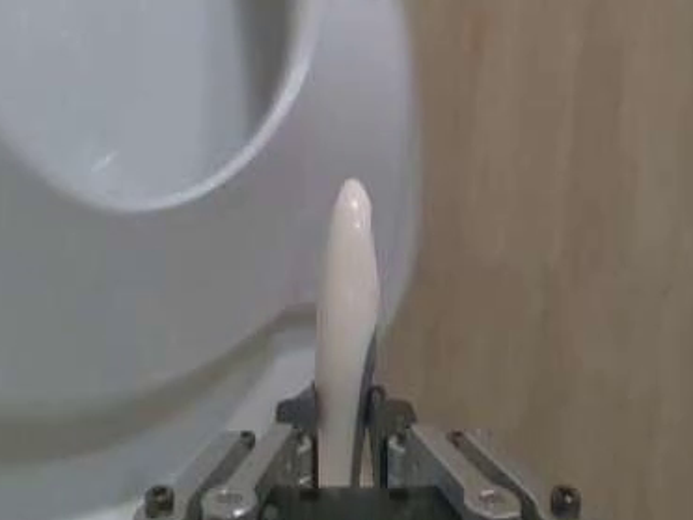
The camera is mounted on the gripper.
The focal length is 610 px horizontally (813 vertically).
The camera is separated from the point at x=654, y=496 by 575 mm.
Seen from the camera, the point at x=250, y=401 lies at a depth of 317 mm.
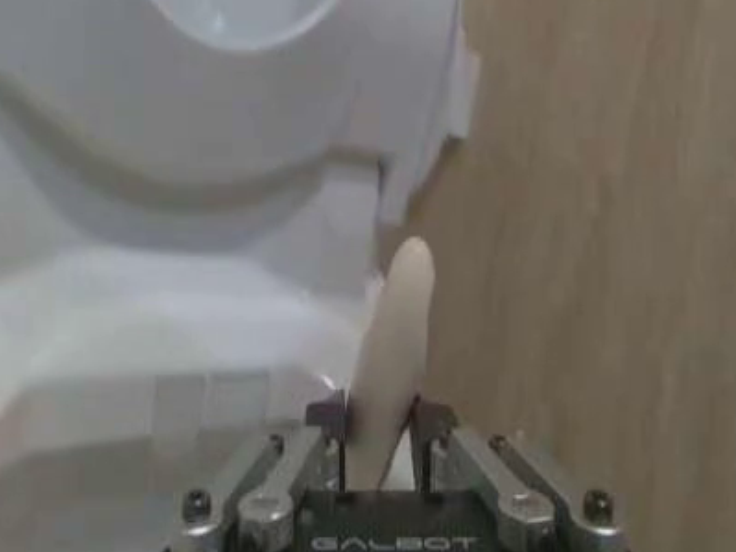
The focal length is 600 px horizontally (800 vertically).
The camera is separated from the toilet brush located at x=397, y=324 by 182 mm.
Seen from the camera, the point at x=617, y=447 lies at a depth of 683 mm.
